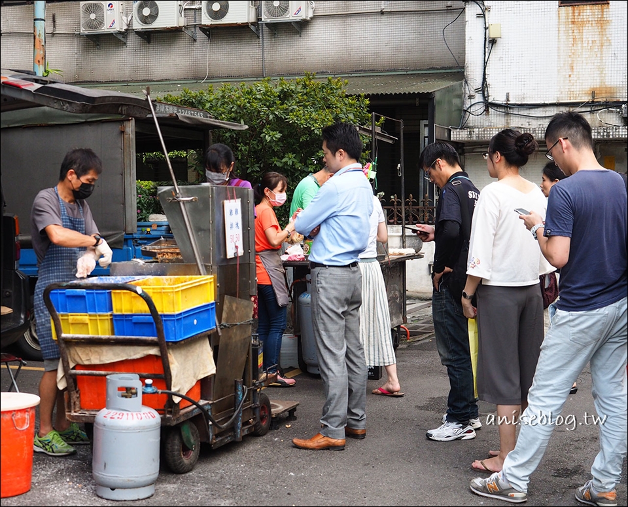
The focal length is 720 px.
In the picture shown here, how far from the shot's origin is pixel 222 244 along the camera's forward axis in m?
4.75

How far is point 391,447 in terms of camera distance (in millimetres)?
5031

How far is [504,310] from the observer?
436 cm

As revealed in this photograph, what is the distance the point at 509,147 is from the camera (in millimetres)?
4547

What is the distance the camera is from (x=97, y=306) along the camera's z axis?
4.22 m

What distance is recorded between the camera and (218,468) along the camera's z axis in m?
4.51

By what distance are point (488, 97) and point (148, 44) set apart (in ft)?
25.3

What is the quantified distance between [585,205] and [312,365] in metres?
3.93

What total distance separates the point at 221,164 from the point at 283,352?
7.81 feet

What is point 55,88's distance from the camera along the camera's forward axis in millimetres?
4902

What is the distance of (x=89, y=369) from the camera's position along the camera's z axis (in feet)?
14.2

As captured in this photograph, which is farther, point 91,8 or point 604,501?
point 91,8

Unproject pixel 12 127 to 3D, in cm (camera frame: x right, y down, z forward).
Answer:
(-335, -140, 803)

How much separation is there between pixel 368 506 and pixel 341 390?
1035 mm

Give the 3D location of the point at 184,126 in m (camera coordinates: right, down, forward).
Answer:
(-1.61, -1.58, 8.98)

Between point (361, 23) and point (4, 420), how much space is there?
12.6 m

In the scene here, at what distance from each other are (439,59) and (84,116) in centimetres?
871

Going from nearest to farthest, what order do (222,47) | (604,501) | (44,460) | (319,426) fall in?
(604,501), (44,460), (319,426), (222,47)

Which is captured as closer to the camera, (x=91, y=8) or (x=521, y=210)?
(x=521, y=210)

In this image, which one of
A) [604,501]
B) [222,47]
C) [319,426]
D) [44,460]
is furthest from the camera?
[222,47]

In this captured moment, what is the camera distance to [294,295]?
23.7ft

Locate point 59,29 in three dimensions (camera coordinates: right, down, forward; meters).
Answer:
(-5.82, -5.13, 16.53)
